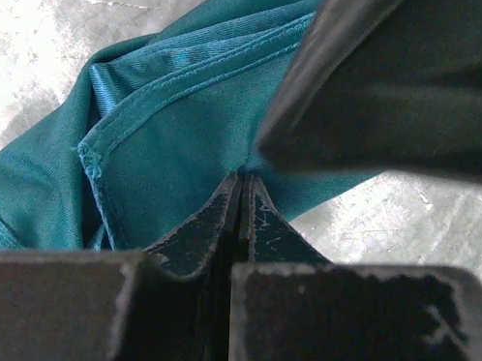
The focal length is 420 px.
TCP lateral offset to the cloth located at (122, 162) - left 4.1 cm
